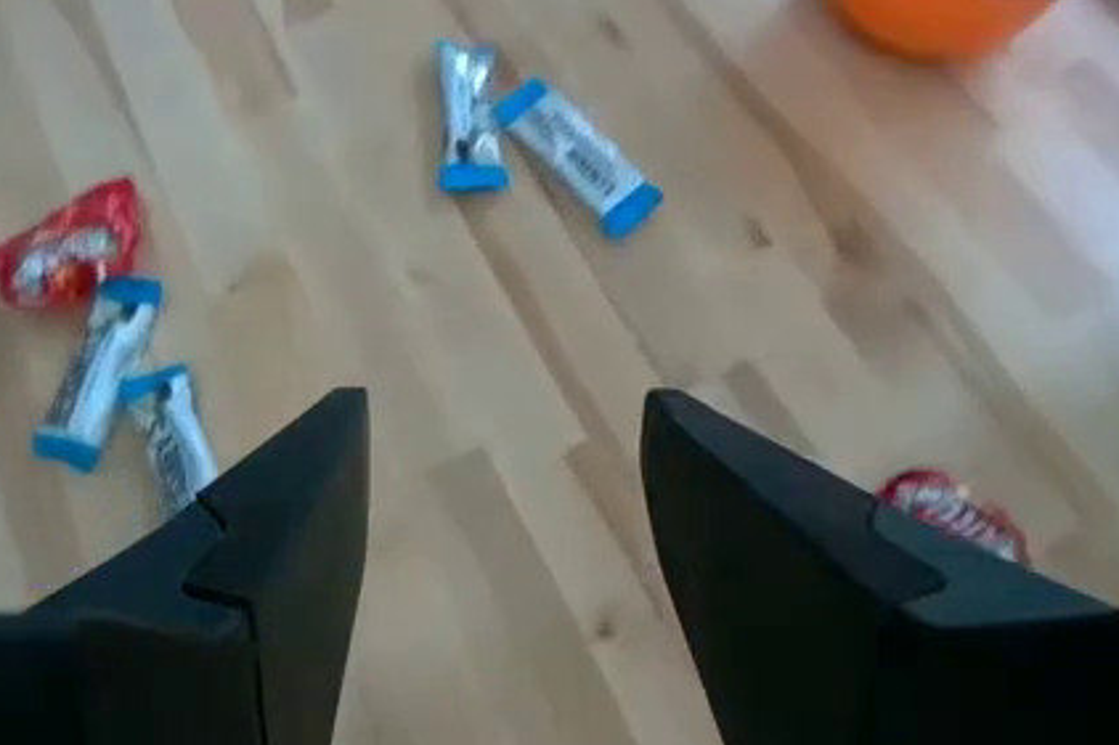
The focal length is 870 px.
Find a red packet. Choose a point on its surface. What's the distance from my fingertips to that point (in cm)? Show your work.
Where the fingertips would meet: pixel (529, 436), depth ≈ 10.9 cm
Red packet: pixel (64, 255), depth ≈ 41.7 cm
Forward = object depth − fingertip depth = 41.7 − 10.9 = 30.8 cm
Right of the fingertips ≈ -19.4 cm
Down from the fingertips ≈ -3.5 cm
Total distance = √(forward² + right² + down²) = √(30.8² + (-19.4)² + (-3.5)²) = 36.6 cm
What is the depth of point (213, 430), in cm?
39.7
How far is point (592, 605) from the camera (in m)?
0.36
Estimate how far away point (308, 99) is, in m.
0.47
